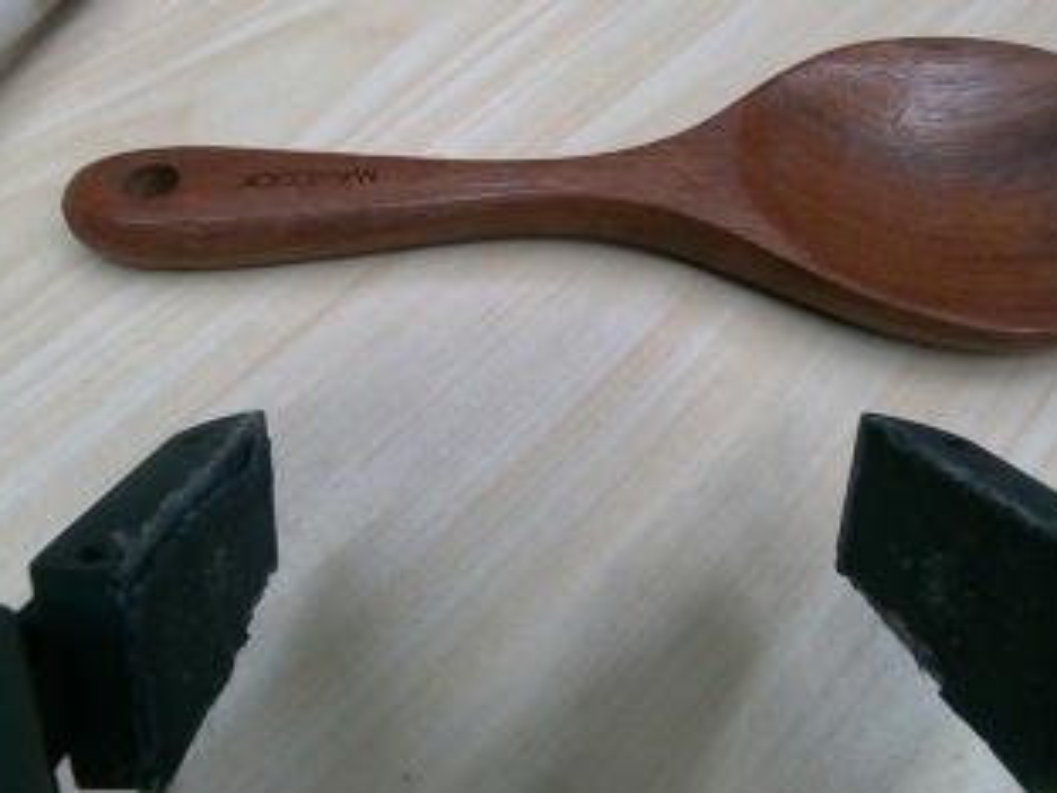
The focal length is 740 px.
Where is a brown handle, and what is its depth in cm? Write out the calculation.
Pixel: (181, 208)
Endpoints: (66, 206), (625, 206)
Size in pixels = 625 - 66 = 559 px
Real size ≈ 10.5 cm
Depth = focal length · real size / size in pixels = 740 · 10.5 / 559 = 13.9 cm
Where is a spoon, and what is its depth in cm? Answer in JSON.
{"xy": [940, 188], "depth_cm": 15.2}
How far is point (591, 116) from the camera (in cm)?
16.4
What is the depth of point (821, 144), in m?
0.150
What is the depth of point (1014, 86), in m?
0.156
